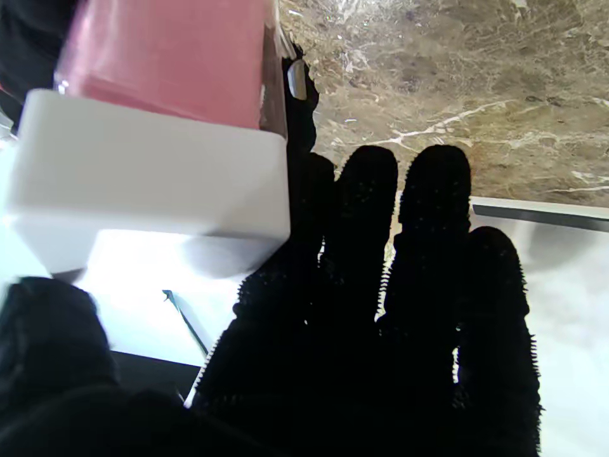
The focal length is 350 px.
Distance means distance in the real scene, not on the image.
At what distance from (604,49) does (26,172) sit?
32.5 centimetres

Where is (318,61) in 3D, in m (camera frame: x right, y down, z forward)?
(0.015, -0.184, 0.386)

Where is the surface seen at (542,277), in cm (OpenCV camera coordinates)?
(35.7, 7.3, 52.5)

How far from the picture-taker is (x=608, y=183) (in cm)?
38.0

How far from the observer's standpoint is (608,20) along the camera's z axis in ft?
0.71

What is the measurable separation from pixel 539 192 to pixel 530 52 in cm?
25.9

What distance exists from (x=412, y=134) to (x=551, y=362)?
36.2cm

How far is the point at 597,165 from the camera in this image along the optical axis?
35.9cm

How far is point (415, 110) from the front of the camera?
1.306ft

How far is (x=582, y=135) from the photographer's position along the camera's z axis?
1.066 feet

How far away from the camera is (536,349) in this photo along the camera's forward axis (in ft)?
1.60

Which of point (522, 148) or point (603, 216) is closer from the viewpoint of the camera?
point (522, 148)

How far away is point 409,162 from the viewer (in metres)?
0.54

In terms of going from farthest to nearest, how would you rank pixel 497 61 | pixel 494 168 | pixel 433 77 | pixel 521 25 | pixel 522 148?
pixel 494 168, pixel 522 148, pixel 433 77, pixel 497 61, pixel 521 25

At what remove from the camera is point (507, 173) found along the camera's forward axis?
44.8 cm

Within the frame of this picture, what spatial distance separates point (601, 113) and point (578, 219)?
262mm

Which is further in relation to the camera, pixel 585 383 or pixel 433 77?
pixel 585 383
